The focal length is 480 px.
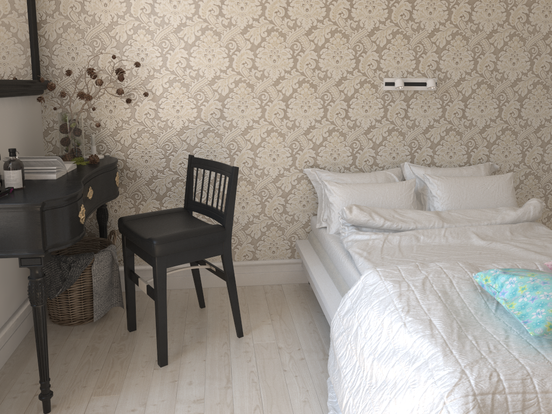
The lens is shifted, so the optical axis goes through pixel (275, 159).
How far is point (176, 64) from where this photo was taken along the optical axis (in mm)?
2681

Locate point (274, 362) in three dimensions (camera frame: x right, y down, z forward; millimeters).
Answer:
(-8, 910, 2128)

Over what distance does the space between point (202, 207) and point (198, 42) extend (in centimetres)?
94

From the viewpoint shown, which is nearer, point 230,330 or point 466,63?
point 230,330

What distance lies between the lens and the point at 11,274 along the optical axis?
222cm

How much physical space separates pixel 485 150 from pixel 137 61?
2178 mm

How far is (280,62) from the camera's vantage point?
9.03 ft

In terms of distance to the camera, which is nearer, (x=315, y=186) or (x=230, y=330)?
(x=230, y=330)

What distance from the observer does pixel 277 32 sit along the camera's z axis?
2.72 m

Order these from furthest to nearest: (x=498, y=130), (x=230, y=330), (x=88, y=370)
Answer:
(x=498, y=130), (x=230, y=330), (x=88, y=370)

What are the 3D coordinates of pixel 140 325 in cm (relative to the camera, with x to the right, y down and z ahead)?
(-70, 86, 245)

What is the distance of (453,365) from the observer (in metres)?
1.25

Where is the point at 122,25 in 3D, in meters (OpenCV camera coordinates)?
(-0.85, -0.73, 2.61)

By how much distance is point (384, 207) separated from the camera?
8.49 ft

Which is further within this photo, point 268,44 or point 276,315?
point 268,44

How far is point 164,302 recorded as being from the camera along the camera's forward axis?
2.05m

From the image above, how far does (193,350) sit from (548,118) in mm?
2538

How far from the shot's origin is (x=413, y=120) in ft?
9.54

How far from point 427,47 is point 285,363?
1941mm

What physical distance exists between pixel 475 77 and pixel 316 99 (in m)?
1.00

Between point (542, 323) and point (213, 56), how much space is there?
2.04 m

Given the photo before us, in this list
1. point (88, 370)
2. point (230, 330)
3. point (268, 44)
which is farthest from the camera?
point (268, 44)

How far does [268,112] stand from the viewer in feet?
9.15
